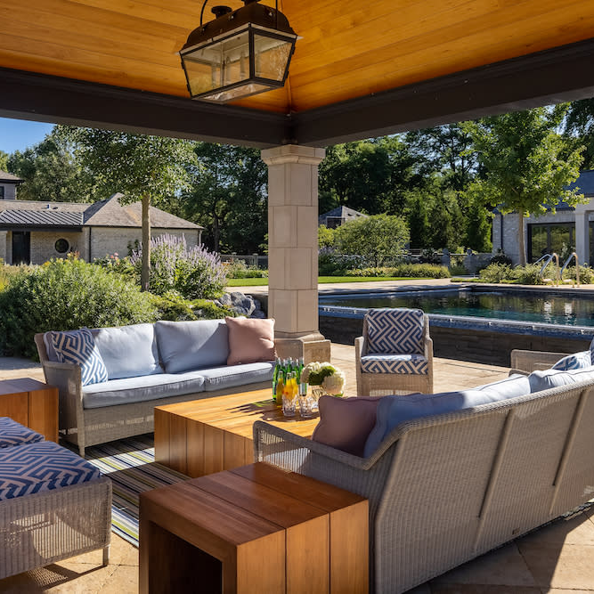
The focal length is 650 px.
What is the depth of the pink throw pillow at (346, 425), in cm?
258.6
